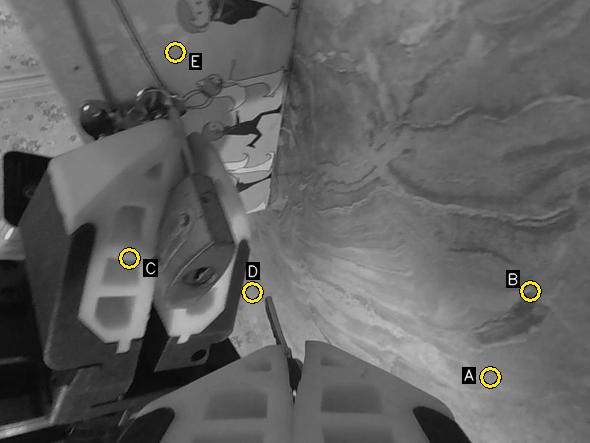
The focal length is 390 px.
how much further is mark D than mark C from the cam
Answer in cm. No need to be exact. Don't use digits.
Thirty-four centimetres.
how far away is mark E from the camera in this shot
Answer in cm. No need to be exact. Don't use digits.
Thirteen centimetres.
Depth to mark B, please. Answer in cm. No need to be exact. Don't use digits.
Seven centimetres.
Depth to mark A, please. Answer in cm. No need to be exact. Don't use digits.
Nine centimetres.
